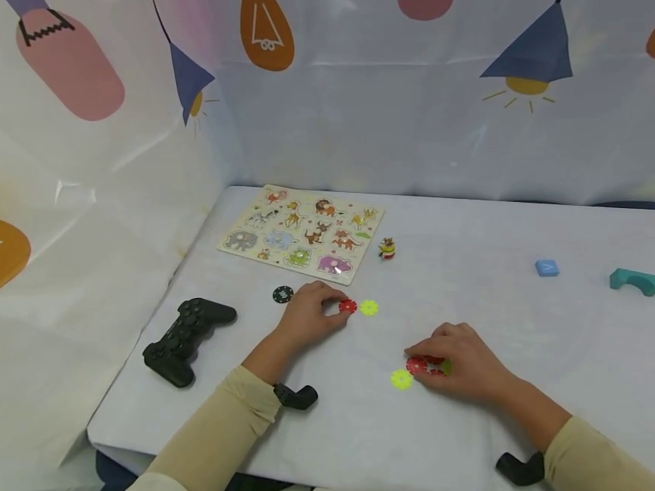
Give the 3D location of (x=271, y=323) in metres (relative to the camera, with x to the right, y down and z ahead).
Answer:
(-0.098, 0.153, 0.618)

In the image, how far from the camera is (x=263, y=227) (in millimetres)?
749

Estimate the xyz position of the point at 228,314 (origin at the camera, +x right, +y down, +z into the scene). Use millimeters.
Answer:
(-173, 133, 611)

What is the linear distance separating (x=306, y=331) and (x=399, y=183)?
42.4cm

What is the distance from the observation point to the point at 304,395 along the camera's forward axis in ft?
1.615

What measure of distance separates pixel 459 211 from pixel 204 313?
55.0 centimetres

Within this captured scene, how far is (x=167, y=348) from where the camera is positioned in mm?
553

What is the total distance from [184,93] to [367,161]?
36.2 centimetres

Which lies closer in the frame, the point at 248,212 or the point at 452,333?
the point at 452,333

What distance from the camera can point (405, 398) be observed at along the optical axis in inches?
19.90

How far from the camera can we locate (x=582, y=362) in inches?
19.74

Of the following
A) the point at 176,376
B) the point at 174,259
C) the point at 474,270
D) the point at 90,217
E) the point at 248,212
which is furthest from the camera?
the point at 248,212

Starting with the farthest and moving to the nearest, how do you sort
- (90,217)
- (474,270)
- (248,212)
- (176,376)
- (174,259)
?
(248,212) → (174,259) → (474,270) → (176,376) → (90,217)

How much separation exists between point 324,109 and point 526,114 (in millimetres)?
356

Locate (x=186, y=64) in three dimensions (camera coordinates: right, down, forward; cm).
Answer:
(-22.7, -32.5, 56.9)

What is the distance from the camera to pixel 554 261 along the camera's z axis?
2.004 feet

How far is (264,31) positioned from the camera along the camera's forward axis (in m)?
0.554

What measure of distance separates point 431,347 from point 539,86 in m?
0.485

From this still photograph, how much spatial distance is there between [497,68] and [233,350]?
662 mm

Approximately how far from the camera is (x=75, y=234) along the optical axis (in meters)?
0.459

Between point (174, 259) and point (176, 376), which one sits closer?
point (176, 376)

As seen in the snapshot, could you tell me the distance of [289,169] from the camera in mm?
788
